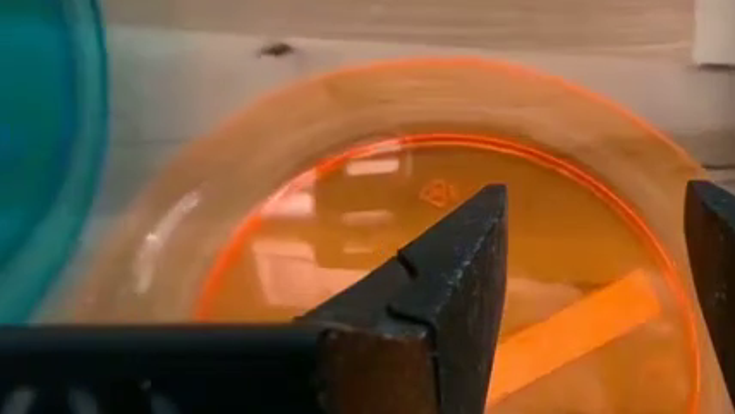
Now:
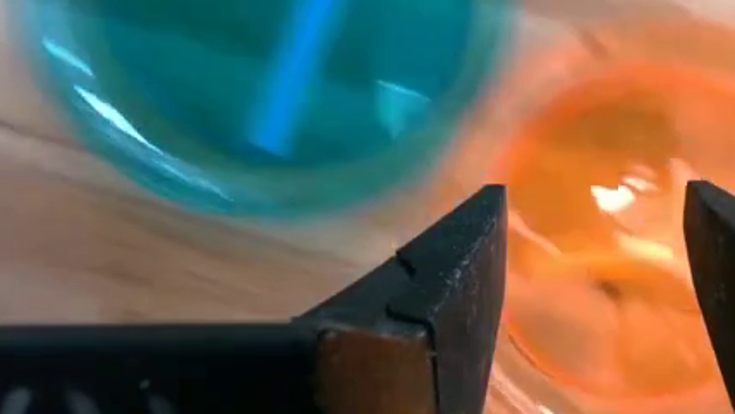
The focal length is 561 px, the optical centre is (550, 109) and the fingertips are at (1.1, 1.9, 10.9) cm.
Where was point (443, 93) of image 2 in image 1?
[65, 174]
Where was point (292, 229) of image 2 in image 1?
out of view
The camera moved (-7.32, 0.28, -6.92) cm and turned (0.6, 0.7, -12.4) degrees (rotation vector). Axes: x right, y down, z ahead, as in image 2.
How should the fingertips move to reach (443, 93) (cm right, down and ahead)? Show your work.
Same point in image 1: (65, 174)
Lens distortion: small
Without the rotation = (65, 174) rotated by (-0.6, -0.7, 12.4) degrees = (49, 73)
Shift in x = 49 - 443 = -394 px
Pixels from centre = 49 - 550 = -501 px
Depth = (focal length * move right - pixels from centre * move ahead) / shift = (561 * (-7.32) - (-501) * (-6.92)) / (-394) = (-4106.52 - 3466.92) / (-394) = -7573.44 / (-394) = 19.2 cm
Right of the camera = (x - centre x) * depth / focal length = (443 - 550) * 19.2 / 561 = -3.7 cm
Down from the camera = (y - centre y) * depth / focal length = (93 - 109) * 19.2 / 561 = -0.5 cm
Offset = (right, down, depth) - fingertips = (-3.7, -0.5, 19.2) - (1.1, 1.9, 10.9) = (-4.8, -2.4, 8.3) cm
Between the fingers? no
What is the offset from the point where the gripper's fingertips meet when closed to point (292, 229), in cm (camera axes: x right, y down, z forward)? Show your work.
Same point in image 1: out of view, so can't triangulate
Estimated depth ≈ 19.5 cm
Right of the camera = (x - centre x) * depth / focal length = (292 - 550) * 19.5 / 561 = -9.0 cm
Down from the camera = (y - centre y) * depth / focal length = (229 - 109) * 19.5 / 561 = 4.2 cm
Offset = (right, down, depth) - fingertips = (-9.0, 4.2, 19.5) - (1.1, 1.9, 10.9) = (-10.1, 2.3, 8.6) cm
Between the fingers? no
